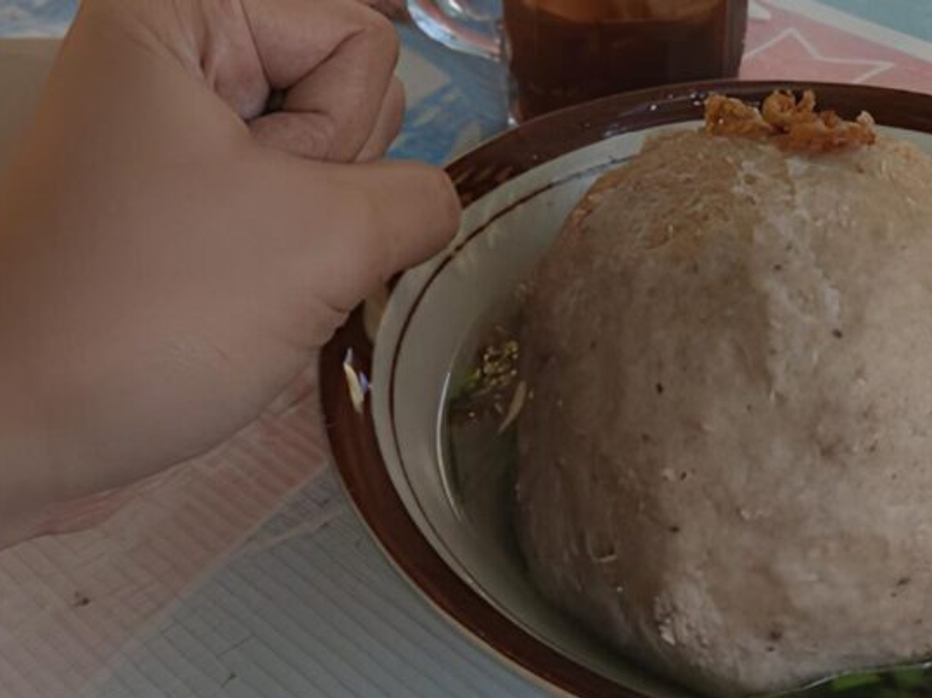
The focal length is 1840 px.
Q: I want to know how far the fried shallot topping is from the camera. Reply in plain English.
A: The depth is 16.2 in.
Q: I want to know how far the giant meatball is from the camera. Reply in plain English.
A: The depth is 14.7 in.
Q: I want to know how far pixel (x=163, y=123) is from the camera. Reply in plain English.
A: The depth is 14.1 in.
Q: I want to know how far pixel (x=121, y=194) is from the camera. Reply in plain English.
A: The depth is 13.9 in.
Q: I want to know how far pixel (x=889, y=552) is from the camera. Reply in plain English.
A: The depth is 14.8 in.
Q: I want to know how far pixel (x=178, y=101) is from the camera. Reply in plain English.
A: The depth is 14.2 in.
